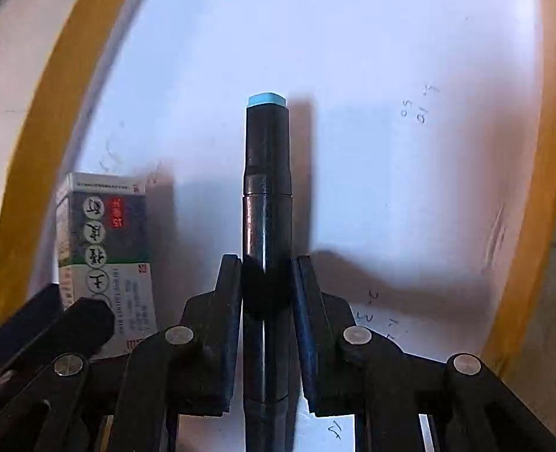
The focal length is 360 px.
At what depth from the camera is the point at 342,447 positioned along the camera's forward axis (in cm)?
12.0

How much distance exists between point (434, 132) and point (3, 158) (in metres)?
1.440

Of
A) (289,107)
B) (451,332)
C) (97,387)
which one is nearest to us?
(97,387)

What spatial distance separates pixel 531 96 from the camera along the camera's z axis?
10.3 centimetres

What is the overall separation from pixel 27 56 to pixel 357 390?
1.606 meters

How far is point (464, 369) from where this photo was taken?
7.1cm

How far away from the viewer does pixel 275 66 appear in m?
0.144

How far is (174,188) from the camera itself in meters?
0.158

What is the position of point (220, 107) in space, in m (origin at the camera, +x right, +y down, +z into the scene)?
(-0.025, -0.052, 0.152)

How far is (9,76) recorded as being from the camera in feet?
3.718

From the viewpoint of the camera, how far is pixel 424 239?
0.385ft

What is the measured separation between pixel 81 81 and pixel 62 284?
12.0 centimetres

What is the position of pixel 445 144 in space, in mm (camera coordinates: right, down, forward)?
(60, -27, 117)

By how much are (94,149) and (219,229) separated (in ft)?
0.321

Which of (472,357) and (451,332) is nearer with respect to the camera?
(472,357)

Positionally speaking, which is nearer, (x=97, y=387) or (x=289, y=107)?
(x=97, y=387)

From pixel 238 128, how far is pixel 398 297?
0.093 metres

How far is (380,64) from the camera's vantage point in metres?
0.127

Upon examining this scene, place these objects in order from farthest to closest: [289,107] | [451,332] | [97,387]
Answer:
[289,107] > [451,332] > [97,387]

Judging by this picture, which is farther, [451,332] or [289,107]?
[289,107]

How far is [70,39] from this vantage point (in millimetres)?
158

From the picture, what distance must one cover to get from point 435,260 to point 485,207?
0.025 metres

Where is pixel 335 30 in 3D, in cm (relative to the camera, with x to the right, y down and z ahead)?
(2.5, -8.1, 13.5)
